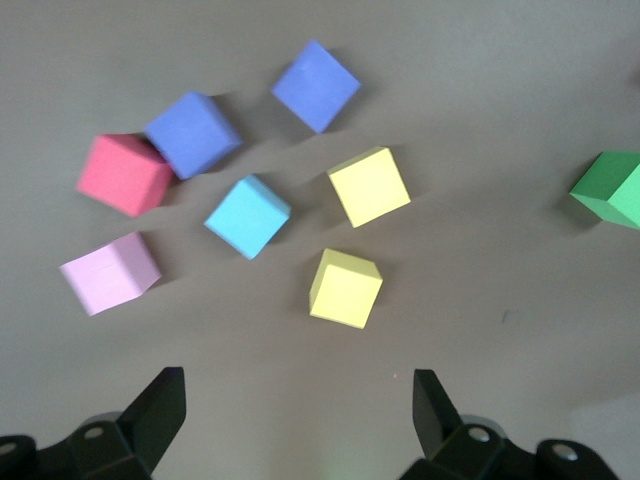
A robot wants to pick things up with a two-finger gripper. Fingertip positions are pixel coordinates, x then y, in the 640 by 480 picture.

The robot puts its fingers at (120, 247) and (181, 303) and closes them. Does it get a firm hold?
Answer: No

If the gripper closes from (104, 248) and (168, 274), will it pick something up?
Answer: No

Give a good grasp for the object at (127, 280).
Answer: [[98, 234], [128, 306]]

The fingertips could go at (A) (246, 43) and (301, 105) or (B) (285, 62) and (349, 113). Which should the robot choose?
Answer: B

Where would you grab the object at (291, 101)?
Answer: [[284, 62], [345, 118]]

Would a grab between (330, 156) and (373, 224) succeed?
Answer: Yes

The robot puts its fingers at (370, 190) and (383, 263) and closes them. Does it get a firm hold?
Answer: No

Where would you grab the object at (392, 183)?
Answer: [[330, 201], [401, 168]]

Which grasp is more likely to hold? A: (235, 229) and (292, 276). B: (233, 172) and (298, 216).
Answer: B

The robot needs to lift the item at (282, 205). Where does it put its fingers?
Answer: [[221, 189], [280, 238]]

